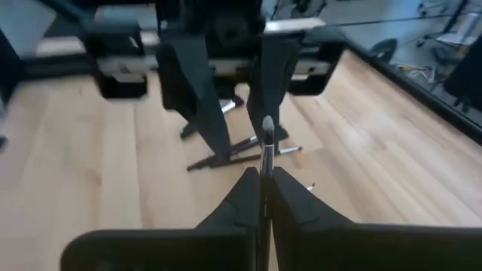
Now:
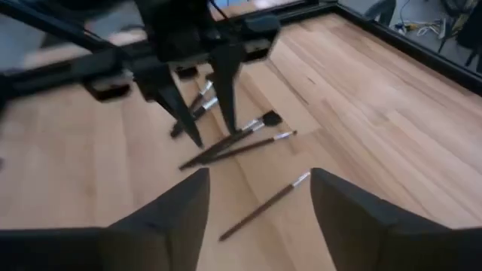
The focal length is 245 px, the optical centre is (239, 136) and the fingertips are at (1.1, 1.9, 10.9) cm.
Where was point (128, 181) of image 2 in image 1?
[135, 177]
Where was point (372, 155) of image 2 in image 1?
[371, 179]
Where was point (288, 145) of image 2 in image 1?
[293, 160]
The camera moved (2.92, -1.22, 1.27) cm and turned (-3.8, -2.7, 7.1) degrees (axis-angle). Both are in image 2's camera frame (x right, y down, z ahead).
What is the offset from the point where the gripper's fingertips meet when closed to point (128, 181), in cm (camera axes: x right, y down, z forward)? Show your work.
Same point in image 1: (135, 177)
Lens distortion: small
With the camera's turn undone = (135, 177) rotated by (3.8, 2.7, -7.1) degrees = (154, 171)
Parallax in x = 154 - 128 = 26 px
Pixels from centre = 154 - 239 = -85 px
Depth = (focal length · move right - pixels from centre · move ahead) / parallax = (245 · 2.92 - (-85) · 1.27) / 26 = (715.4 - (-107.95)) / 26 = 823.35 / 26 = 31.7 cm
Right of the camera = (x - centre x) · depth / focal length = (128 - 239) · 31.7 / 245 = -14.4 cm
Down from the camera = (y - centre y) · depth / focal length = (181 - 136) · 31.7 / 245 = 5.8 cm
From the fingertips = (right, down, depth) - fingertips = (-14.4, 5.8, 31.7) - (1.1, 1.9, 10.9) = (-15.5, 3.9, 20.8) cm
If I closed now, would that point be between the fingertips? no
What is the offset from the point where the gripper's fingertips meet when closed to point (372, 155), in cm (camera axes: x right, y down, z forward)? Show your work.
Same point in image 1: (371, 179)
Lens distortion: small
With the camera's turn undone = (371, 179) rotated by (3.8, 2.7, -7.1) degrees = (389, 146)
Parallax in x = 389 - 372 = 17 px
Pixels from centre = 389 - 239 = 150 px
Depth = (focal length · move right - pixels from centre · move ahead) / parallax = (245 · 2.92 - 150 · 1.27) / 17 = (715.4 - 190.5) / 17 = 524.9 / 17 = 30.9 cm
Right of the camera ≈ 17.0 cm
Down from the camera ≈ 2.4 cm
From the fingertips = (right, down, depth) - fingertips = (17.0, 2.4, 30.9) - (1.1, 1.9, 10.9) = (15.9, 0.5, 20.0) cm
If I closed now, would that point be between the fingertips? no
